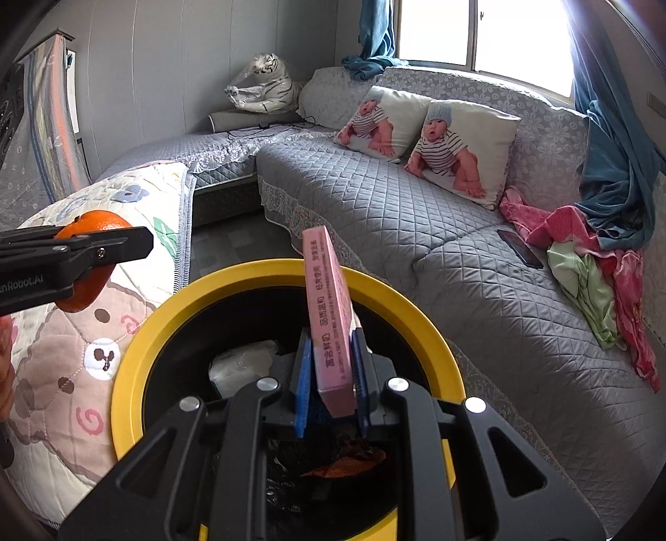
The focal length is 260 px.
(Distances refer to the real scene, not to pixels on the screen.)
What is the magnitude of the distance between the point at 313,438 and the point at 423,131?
1.024 m

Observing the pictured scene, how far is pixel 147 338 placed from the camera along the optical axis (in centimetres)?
17.4

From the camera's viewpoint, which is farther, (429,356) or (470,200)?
(470,200)

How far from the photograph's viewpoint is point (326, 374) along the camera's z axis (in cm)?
9.9

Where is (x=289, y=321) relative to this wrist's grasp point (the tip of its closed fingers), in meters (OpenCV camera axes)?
(-0.049, 0.019, 0.142)

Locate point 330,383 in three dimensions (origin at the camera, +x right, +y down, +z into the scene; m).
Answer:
(-0.001, 0.046, 0.096)

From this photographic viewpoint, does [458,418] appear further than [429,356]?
No

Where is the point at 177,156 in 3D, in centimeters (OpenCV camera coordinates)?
(-75.8, -55.4, 98.3)

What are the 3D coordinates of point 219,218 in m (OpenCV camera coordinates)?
(-0.607, -0.276, 1.254)

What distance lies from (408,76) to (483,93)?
1.491ft

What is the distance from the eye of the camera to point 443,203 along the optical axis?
0.668 meters

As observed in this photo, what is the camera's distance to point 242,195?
123.3 cm

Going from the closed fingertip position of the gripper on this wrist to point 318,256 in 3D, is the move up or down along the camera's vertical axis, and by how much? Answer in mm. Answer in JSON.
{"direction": "up", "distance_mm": 44}

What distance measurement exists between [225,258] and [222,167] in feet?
1.431

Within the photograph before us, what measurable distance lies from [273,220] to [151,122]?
1537 millimetres

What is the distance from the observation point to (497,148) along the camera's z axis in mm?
649

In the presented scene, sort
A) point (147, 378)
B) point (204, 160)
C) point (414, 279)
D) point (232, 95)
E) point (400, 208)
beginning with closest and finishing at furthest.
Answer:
point (147, 378), point (414, 279), point (400, 208), point (204, 160), point (232, 95)

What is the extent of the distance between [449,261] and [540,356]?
0.249 m

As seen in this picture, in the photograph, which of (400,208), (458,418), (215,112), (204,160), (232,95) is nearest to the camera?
(458,418)

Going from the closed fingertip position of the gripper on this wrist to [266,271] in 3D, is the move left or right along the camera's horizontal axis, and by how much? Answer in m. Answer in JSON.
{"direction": "left", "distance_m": 0.067}

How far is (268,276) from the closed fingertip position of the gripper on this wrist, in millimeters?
137

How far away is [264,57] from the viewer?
130.5 cm

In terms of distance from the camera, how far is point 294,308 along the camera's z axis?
0.265 m

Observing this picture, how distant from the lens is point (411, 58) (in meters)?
1.315

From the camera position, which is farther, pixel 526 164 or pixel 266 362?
pixel 526 164

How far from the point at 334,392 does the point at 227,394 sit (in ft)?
0.617

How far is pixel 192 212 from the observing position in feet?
3.719
